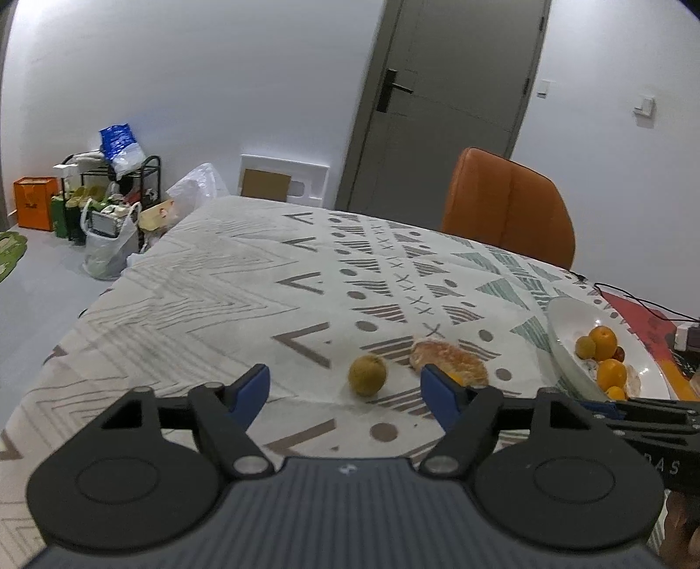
Query: Check whether the spot at [320, 36] lies at a greater depth than the orange chair at [510, 206]. Yes or no?
Result: Yes
Query: Give the 3D distance separating the plate at [569, 326] and the spot at [107, 341].
Result: 47.0 cm
Query: the yellow-green fruit at [368, 375] or the spot at [438, 64] nearer to camera
Result: The yellow-green fruit at [368, 375]
Query: From the viewpoint of this shot, is the plate at [569, 326] under 20 cm away? Yes or no?
Result: No
Query: The spot at [557, 309] from the orange chair at [510, 206], distance?
Result: 56.3 cm
Query: closest to cam between the spot at [557, 309] and the spot at [107, 341]?
Result: The spot at [107, 341]
Query: Which is the closer of the two, the spot at [393, 46] or the spot at [485, 352]?
Result: The spot at [485, 352]
